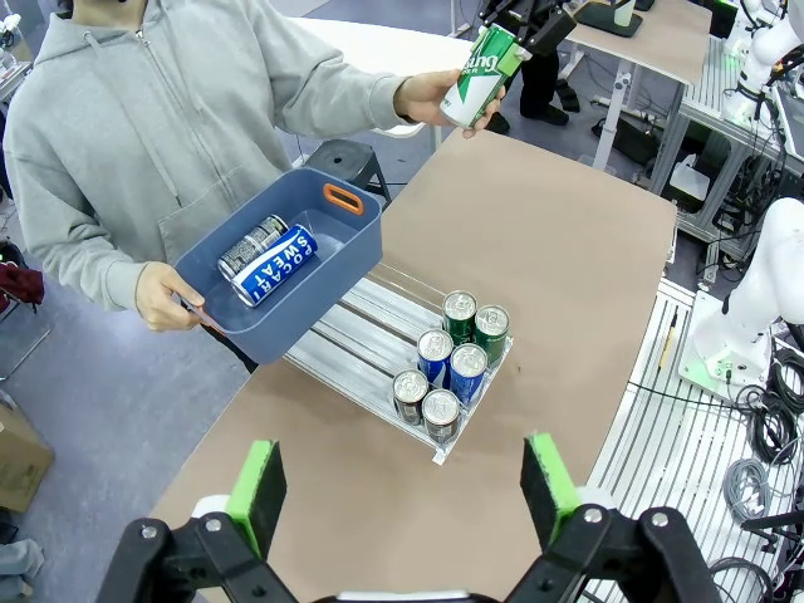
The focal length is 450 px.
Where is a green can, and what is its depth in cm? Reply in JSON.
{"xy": [493, 320], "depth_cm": 65.2}
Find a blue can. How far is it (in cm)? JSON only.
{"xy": [271, 269], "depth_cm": 62.9}
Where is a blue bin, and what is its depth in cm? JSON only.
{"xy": [342, 214], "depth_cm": 71.0}
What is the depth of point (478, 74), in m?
0.500
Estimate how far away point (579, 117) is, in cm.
254.3
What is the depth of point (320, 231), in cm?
72.6
